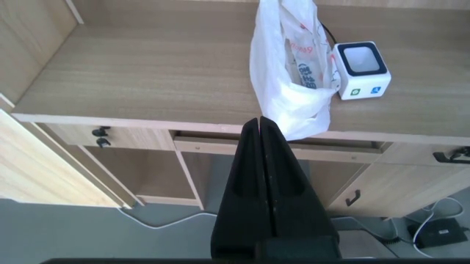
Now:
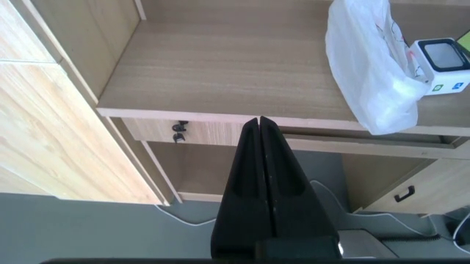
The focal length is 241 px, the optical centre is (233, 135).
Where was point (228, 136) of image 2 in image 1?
[154, 140]
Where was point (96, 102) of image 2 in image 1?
[12, 107]
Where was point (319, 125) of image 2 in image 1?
[233, 130]
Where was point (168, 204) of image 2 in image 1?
[129, 207]
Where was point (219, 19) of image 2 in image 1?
[157, 23]
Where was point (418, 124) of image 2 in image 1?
[330, 129]
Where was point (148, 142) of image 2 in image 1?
[85, 147]
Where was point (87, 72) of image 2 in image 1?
out of view
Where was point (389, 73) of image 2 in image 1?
[278, 79]
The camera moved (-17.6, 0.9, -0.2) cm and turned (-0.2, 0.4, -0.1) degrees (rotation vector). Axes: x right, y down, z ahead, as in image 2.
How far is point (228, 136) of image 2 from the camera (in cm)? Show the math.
Same point in image 1: (154, 140)
Lens distortion: small
Without the rotation = (154, 140) rotated by (0.2, -0.4, 0.1) degrees = (152, 139)
Parallax in x = 152 - 228 = -76 px
Pixels from centre = 152 - 233 = -81 px
Depth = (focal length * move right - pixels from centre * move ahead) / parallax = (241 * (-17.6) - (-81) * (-0.2)) / (-76) = (-4241.6 - 16.2) / (-76) = -4257.8 / (-76) = 56.0 cm
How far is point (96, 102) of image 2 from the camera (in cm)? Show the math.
Same point in image 1: (12, 107)
Lens distortion: small
Without the rotation = (12, 107) rotated by (0.2, -0.4, 0.1) degrees = (9, 106)
Parallax in x = 9 - 96 = -87 px
Pixels from centre = 9 - 233 = -224 px
Depth = (focal length * move right - pixels from centre * move ahead) / parallax = (241 * (-17.6) - (-224) * (-0.2)) / (-87) = (-4241.6 - 44.8) / (-87) = -4286.4 / (-87) = 49.3 cm
